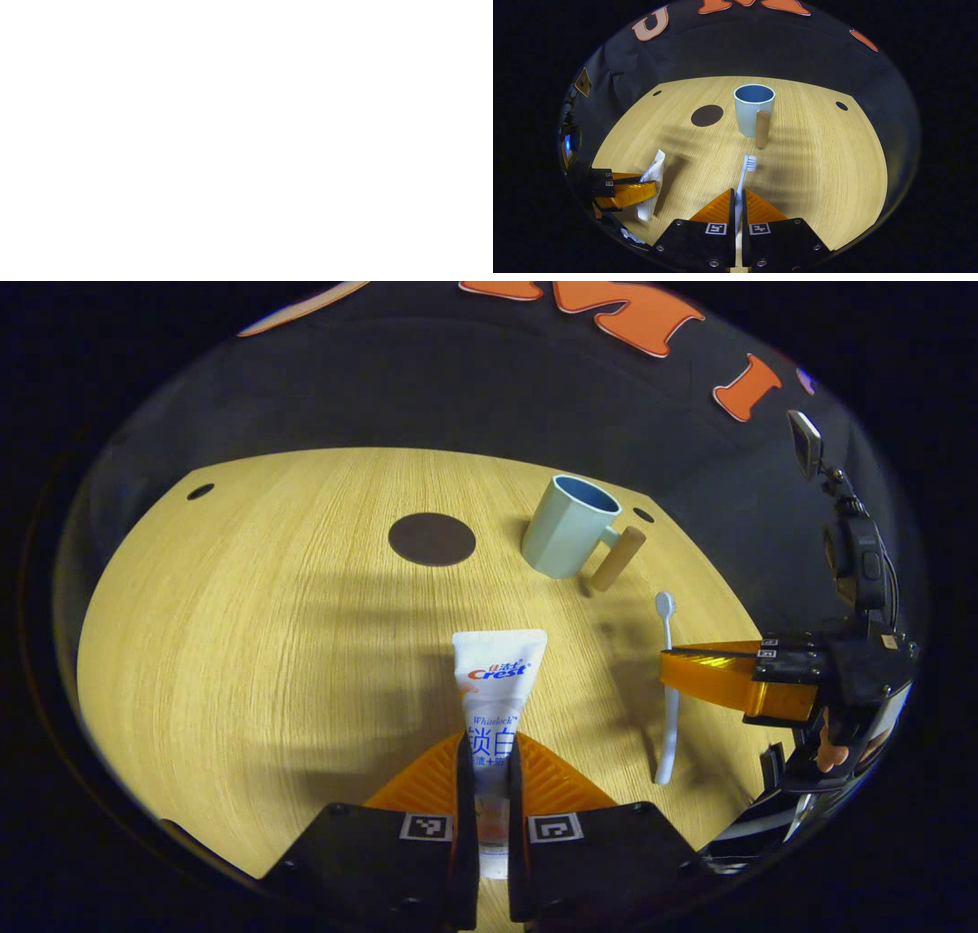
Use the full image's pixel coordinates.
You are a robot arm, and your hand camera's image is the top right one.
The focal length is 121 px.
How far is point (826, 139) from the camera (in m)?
0.233
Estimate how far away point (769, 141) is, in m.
0.248
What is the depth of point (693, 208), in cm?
17.3
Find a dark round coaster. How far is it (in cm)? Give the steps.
Pixel: (707, 114)
Edge pixels: (690, 119), (723, 111)
Span in the image = √((723 - 690)² + (119 - 111)²) = 34 px
Actual span ≈ 9.6 cm
Depth = focal length · actual span / span in the image = 121 · 9.6 / 34 = 34.2 cm
